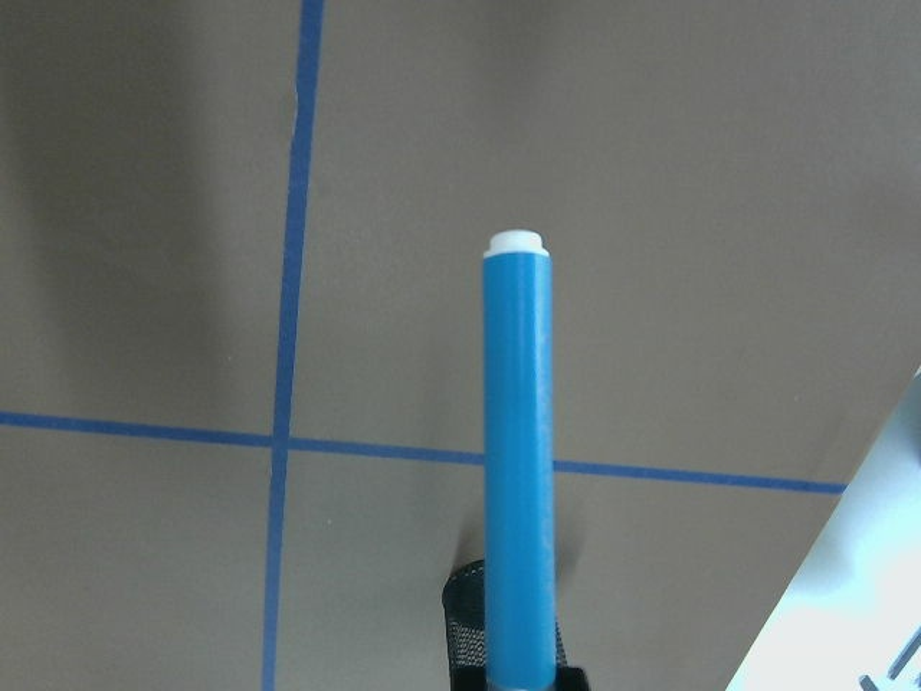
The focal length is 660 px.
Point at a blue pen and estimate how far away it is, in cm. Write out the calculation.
Position in the image: (515, 262)
Endpoints: (486, 460), (552, 460)
Apparent span = 552 − 486 = 66 px
Physical span ≈ 1.4 cm
Distance from the camera = focal length × physical span / apparent span = 660 × 1.4 / 66 = 14.0 cm
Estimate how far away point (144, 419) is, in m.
0.41
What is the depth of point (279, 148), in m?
0.34
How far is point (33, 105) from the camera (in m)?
0.32
